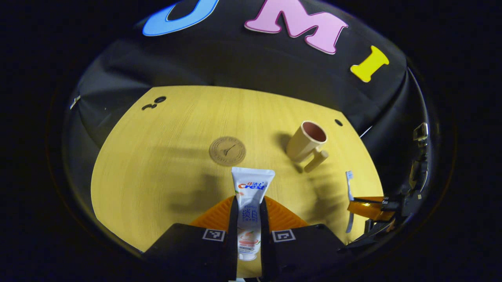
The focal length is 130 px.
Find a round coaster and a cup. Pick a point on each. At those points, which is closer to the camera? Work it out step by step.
Round coaster: pixel (227, 150), depth ≈ 32.0 cm
Cup: pixel (309, 138), depth ≈ 24.7 cm
Compare the depths: 24.7 < 32.0
Answer: cup
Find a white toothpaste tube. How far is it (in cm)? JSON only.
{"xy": [251, 179], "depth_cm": 13.2}
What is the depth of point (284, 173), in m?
0.303
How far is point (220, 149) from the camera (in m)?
0.317
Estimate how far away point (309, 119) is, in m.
0.495
